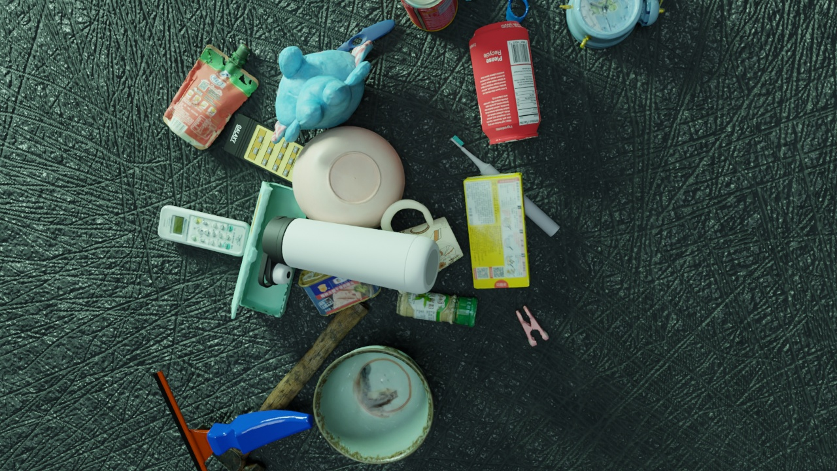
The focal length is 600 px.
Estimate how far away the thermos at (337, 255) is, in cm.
75.0
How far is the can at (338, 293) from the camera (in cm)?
82.5
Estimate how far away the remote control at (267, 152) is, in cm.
84.0
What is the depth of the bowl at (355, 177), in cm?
78.1
